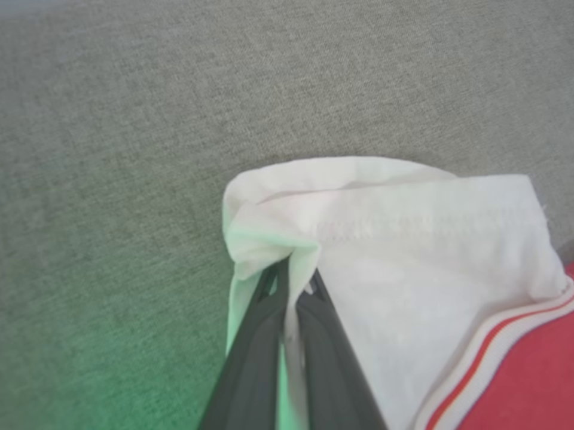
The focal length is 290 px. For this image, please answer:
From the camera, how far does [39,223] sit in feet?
0.319

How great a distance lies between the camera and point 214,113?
11.4cm

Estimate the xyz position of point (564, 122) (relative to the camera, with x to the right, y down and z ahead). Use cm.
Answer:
(16.7, -5.5, 16.2)

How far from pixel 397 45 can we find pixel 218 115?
97 millimetres

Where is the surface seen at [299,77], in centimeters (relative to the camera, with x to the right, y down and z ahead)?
(0.6, -6.0, 12.4)

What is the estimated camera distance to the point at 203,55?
0.382 ft

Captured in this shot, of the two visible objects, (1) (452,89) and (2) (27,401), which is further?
(1) (452,89)

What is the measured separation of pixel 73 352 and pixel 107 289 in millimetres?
22

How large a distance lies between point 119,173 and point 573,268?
22.3 centimetres

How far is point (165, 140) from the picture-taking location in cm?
10.9

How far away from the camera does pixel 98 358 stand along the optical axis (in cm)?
9.7

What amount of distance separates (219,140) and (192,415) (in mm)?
100

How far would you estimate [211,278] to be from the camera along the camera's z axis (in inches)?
4.23

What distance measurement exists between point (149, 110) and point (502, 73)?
0.605ft

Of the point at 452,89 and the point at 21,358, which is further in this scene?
the point at 452,89

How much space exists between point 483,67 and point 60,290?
0.219 meters

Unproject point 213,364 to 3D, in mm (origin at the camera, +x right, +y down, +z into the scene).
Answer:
(-26, 53, 105)

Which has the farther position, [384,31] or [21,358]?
[384,31]

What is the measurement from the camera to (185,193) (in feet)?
0.355

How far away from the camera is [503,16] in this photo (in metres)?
0.160

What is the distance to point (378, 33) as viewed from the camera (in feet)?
0.451
